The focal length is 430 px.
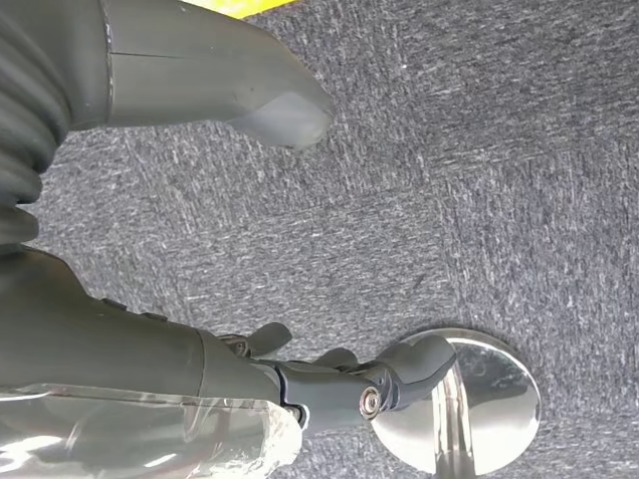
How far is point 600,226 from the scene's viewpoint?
2.177ft

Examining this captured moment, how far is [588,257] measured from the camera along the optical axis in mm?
683

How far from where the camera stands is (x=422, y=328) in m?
0.78

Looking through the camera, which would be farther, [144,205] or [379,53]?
[144,205]

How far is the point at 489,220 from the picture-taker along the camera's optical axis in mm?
693

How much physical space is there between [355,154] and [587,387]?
598mm

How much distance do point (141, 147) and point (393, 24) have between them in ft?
1.52

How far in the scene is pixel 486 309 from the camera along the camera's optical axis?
2.453 feet

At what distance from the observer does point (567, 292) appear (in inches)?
27.96

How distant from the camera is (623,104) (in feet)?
1.97

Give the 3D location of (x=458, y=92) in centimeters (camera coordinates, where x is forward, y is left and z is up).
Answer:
(63.7, -20.7, 21.8)

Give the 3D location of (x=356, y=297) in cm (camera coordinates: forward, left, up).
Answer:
(78.7, -6.7, -10.6)

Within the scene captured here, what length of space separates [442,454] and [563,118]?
0.55 meters

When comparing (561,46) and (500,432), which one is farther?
(500,432)

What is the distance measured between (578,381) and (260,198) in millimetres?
661

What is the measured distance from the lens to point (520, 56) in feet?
1.98

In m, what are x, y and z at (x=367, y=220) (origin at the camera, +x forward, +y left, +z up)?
(0.731, -0.081, 0.032)

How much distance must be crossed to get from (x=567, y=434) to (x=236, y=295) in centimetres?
69.1

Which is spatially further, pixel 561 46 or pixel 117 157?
pixel 117 157

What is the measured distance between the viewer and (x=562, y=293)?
0.71 metres

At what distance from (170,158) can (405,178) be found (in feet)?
1.32
